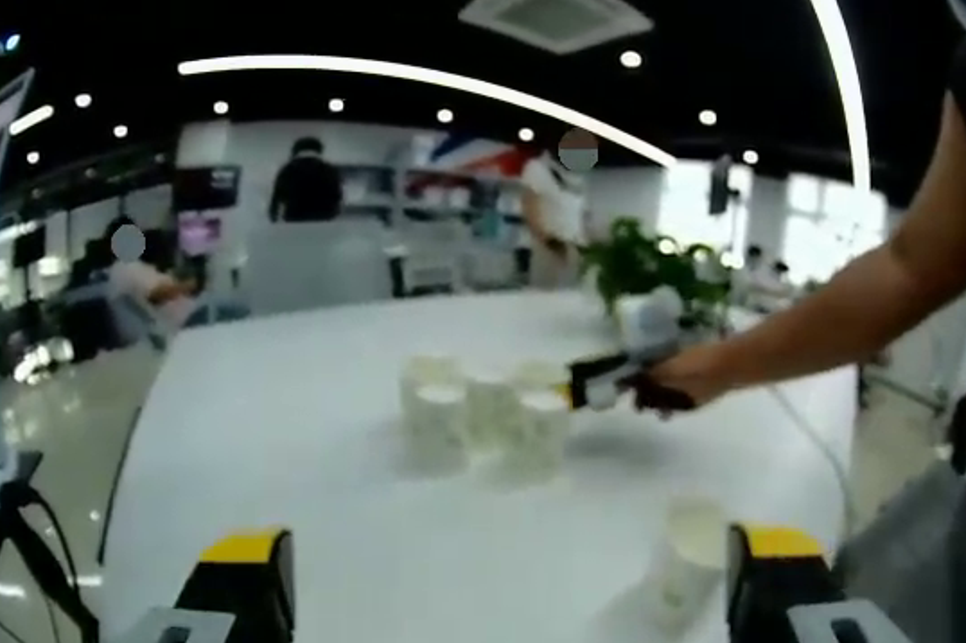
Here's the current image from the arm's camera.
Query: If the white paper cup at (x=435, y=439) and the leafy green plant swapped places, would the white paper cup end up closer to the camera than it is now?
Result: No
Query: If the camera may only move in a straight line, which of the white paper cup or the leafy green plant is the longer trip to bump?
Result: The leafy green plant
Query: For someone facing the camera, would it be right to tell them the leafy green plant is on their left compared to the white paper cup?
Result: Yes
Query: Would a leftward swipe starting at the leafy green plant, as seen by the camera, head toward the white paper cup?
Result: Yes
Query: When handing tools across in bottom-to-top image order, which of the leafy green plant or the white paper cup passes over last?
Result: The leafy green plant
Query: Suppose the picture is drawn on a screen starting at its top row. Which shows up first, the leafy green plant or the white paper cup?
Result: The leafy green plant
